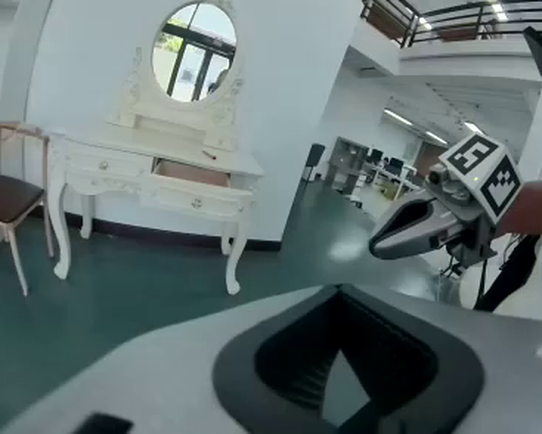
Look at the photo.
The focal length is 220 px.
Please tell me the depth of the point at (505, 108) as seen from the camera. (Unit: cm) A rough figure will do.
222 cm

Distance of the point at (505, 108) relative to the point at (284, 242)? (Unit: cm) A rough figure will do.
448 cm

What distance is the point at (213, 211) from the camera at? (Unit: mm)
884 mm

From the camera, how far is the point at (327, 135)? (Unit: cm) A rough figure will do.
438 cm

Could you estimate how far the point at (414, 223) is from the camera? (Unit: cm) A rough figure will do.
23 cm

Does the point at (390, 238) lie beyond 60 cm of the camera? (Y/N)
N

